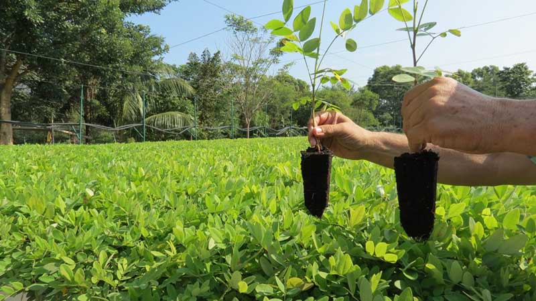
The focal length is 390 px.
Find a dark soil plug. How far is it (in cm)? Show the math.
Pixel: (417, 192)
Edges: (417, 153), (417, 241)
Span in pixels = 241 - 153 = 88 px
True span ~ 12.0 cm
Depth = focal length * true span / span in pixels = 390 * 12.0 / 88 = 53.2 cm
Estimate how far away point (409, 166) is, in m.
0.527
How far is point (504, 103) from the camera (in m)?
0.487
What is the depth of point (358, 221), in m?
0.639
